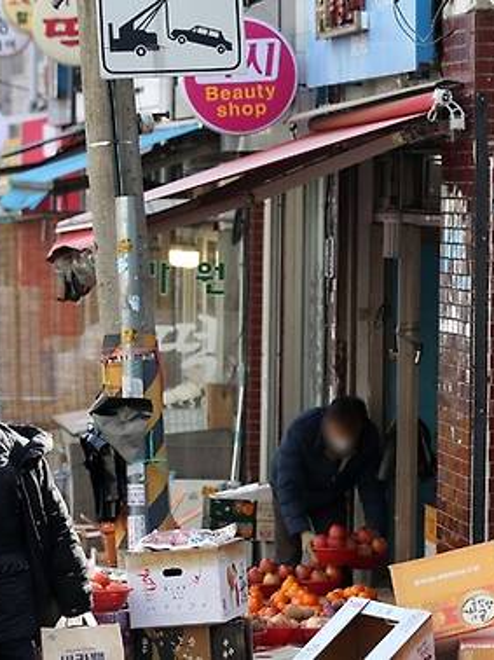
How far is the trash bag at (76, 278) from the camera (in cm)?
1171.9
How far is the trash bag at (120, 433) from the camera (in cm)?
988.3
